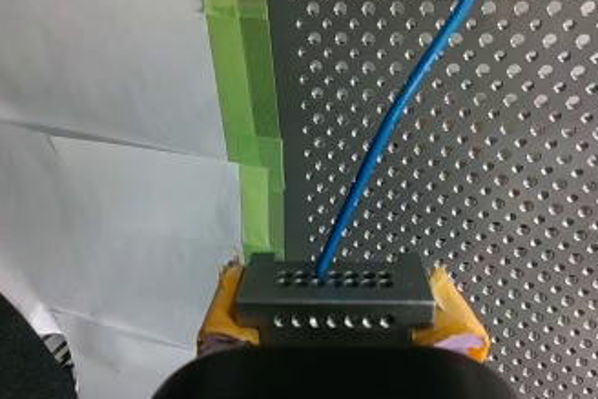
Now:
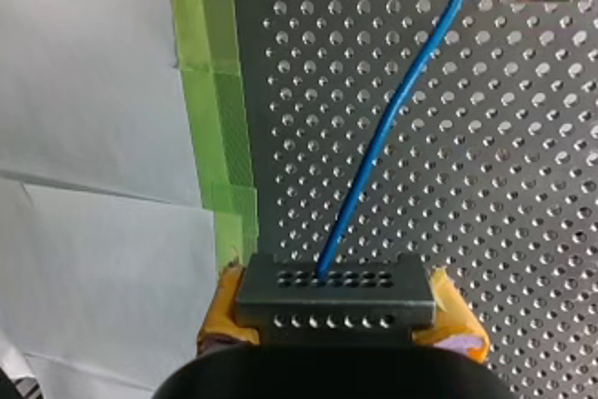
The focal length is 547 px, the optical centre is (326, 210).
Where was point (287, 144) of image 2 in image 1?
[315, 93]
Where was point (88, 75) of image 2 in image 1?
[112, 22]
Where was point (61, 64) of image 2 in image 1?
[85, 10]
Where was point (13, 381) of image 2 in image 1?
[42, 338]
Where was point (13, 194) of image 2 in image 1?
[39, 146]
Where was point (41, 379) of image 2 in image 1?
[68, 335]
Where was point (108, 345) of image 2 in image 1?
[134, 301]
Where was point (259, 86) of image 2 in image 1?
[287, 30]
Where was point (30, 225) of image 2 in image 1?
[56, 178]
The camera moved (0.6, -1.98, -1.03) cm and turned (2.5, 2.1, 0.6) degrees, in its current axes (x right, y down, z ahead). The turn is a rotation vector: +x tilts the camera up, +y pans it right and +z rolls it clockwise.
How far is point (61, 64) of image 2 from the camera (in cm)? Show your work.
In image 1: (85, 10)
Lens distortion: small
With the camera's turn undone = (85, 10) rotated by (-2.5, -2.1, -0.6) degrees = (62, 36)
Shift in y = 36 − 64 = -28 px
Pixels from centre = 36 − 210 = -174 px
Depth = (focal length × move down − pixels from centre × move ahead) / shift = (547 × (-1.98) − (-174) × (-1.03)) / (-28) = (-1083.06 − 179.22) / (-28) = -1262.28 / (-28) = 45.1 cm
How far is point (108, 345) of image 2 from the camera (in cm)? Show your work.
In image 1: (134, 301)
Lens distortion: small
With the camera's turn undone = (134, 301) rotated by (-2.5, -2.1, -0.6) degrees = (111, 329)
Shift in y = 329 − 345 = -16 px
Pixels from centre = 329 − 210 = 119 px
Depth = (focal length × move down − pixels from centre × move ahead) / shift = (547 × (-1.98) − 119 × (-1.03)) / (-16) = (-1083.06 − (-122.57)) / (-16) = -960.49 / (-16) = 60.0 cm
